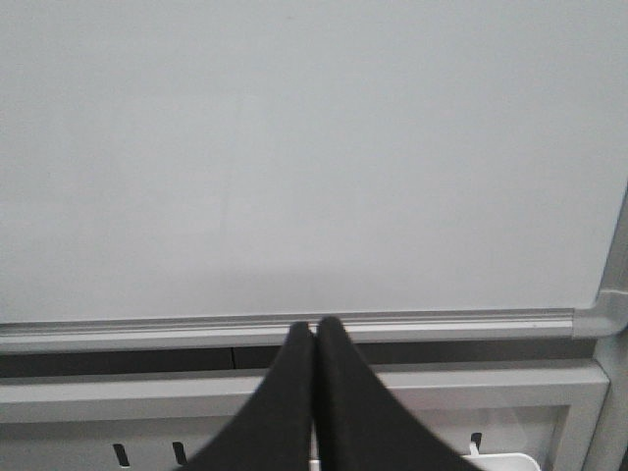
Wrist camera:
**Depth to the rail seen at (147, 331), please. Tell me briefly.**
The distance between the lens and the rail seen at (147, 331) is 10.6 inches.

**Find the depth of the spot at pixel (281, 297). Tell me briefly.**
The estimated depth of the spot at pixel (281, 297) from the camera is 10.3 inches.

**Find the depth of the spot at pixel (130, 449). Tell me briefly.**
The spot at pixel (130, 449) appears at a camera distance of 12.9 inches.

